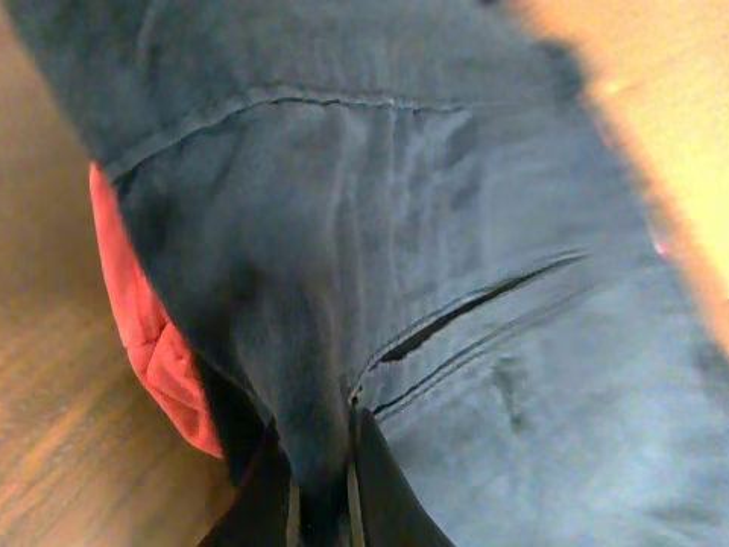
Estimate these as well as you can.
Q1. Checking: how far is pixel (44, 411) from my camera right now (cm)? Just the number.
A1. 15

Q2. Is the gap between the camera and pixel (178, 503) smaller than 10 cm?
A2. Nope.

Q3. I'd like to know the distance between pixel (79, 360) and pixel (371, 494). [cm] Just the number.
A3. 14

